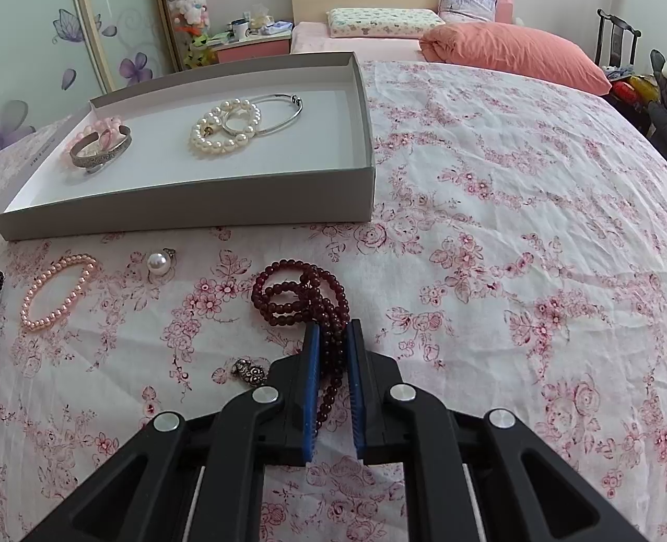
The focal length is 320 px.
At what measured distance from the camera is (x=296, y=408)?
0.074 metres

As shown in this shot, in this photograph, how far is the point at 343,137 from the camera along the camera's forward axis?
21.8 cm

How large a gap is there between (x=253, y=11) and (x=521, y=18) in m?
1.919

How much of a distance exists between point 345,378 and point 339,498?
0.156 ft

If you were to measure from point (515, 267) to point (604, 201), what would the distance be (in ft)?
0.417

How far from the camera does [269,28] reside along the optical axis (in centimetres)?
150.1

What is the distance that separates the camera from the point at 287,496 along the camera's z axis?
9.4 cm

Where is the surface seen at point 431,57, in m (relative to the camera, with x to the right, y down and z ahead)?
(0.418, -0.897, 1.104)

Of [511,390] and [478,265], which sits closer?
[511,390]

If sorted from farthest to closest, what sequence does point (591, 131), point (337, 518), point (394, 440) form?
point (591, 131) → point (337, 518) → point (394, 440)

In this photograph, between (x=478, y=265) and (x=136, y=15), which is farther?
(x=136, y=15)

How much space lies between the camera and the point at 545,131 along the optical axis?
23.2 cm

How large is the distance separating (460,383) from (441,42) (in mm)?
1288

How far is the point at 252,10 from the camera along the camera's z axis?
1532mm

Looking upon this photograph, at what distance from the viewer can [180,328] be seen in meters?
0.137

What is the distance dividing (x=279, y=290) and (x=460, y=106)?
0.244 m

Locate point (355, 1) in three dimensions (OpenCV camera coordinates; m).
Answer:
(0.142, -1.670, 1.484)

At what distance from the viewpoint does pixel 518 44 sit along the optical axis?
77.2cm

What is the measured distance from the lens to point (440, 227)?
0.165m

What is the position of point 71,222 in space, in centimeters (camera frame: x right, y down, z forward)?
(-17.6, -3.0, 16.2)

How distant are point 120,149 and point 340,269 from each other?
238 mm

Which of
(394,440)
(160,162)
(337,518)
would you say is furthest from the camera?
(160,162)

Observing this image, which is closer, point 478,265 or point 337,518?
point 337,518
